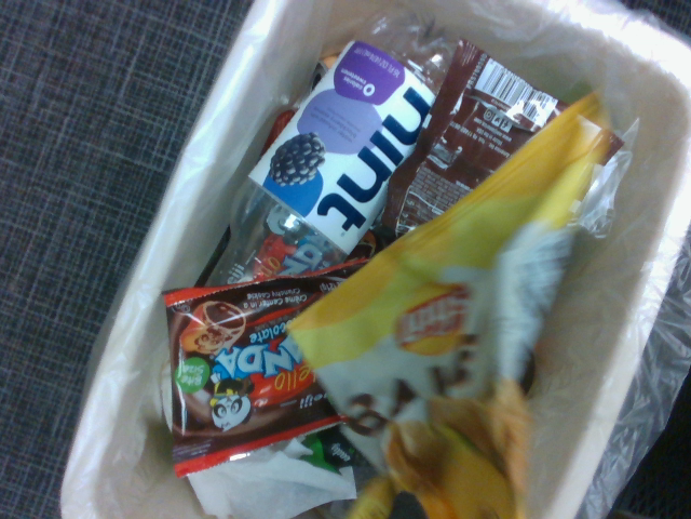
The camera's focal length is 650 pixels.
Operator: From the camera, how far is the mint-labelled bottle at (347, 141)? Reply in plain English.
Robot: Looking through the camera, the mint-labelled bottle at (347, 141) is about 36.2 centimetres away.
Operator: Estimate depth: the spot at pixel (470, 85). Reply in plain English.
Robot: The spot at pixel (470, 85) sits 37.0 centimetres from the camera.
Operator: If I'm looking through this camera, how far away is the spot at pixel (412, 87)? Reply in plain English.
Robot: Relative to the camera, the spot at pixel (412, 87) sits at a depth of 36.6 centimetres.
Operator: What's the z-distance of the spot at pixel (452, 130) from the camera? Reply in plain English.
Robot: The camera sees the spot at pixel (452, 130) at a depth of 36.9 centimetres.
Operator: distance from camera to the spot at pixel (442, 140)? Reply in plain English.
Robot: In this image, the depth of the spot at pixel (442, 140) is roughly 37.0 centimetres.
